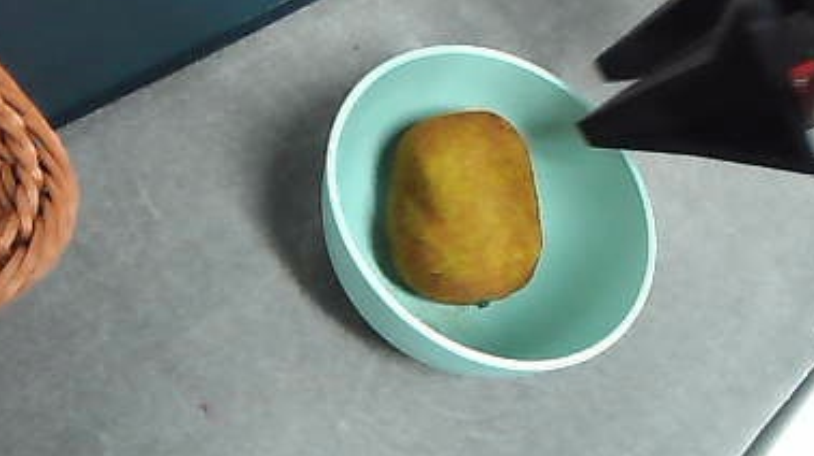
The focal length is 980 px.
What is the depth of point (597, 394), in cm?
38.1
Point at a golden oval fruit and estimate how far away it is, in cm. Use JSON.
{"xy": [464, 207], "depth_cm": 32.8}
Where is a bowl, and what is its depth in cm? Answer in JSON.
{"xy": [599, 289], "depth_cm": 35.5}
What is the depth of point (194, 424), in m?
0.310
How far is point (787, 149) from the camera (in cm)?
31.3
